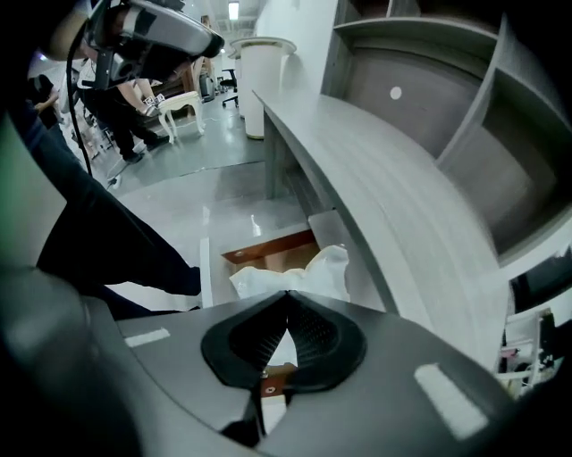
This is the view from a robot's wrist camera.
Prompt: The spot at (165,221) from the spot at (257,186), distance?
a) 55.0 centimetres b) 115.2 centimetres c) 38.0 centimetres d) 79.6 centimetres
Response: d

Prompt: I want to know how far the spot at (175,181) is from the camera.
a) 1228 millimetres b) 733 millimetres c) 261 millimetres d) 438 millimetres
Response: b

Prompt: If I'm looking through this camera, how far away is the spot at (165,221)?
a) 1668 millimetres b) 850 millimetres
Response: b

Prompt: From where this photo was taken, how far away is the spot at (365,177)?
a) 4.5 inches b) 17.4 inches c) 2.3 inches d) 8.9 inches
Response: a

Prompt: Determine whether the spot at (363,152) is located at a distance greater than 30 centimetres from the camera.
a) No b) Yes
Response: a

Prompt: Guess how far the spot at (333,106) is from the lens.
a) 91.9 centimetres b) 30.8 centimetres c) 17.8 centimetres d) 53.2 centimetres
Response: b

